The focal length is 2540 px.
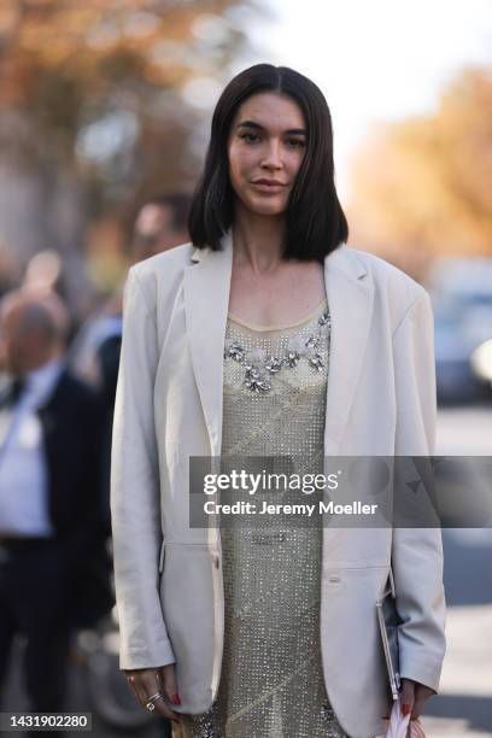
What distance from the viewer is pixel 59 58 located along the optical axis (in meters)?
39.6

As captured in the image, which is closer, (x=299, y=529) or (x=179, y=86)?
(x=299, y=529)

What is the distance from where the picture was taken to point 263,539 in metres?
5.63

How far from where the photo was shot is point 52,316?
32.9 ft

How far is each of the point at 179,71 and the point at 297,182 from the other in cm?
3730

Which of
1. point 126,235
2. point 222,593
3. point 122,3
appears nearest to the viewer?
point 222,593

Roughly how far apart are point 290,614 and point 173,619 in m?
0.26

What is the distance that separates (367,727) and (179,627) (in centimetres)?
47

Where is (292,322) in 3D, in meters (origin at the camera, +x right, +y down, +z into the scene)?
(0.10, -0.10, 5.64)

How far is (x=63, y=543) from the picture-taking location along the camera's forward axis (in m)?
9.49

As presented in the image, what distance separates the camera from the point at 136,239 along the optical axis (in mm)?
9172

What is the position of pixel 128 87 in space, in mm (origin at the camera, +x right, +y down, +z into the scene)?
(-2207, -5285, 47594)

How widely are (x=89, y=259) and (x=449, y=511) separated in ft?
186

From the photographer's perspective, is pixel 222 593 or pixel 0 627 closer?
pixel 222 593

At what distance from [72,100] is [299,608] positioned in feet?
135

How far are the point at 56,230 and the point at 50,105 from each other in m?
31.4

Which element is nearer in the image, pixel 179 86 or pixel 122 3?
pixel 122 3

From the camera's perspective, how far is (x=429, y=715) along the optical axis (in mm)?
11086

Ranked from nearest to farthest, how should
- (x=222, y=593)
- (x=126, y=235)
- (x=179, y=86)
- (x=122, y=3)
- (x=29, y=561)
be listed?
1. (x=222, y=593)
2. (x=29, y=561)
3. (x=122, y=3)
4. (x=179, y=86)
5. (x=126, y=235)

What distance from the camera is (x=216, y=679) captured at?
18.2 ft

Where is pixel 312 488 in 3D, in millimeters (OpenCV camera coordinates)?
(148, 265, 5594)

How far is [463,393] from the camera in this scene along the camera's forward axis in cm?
4391

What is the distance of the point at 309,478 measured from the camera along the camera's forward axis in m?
5.59
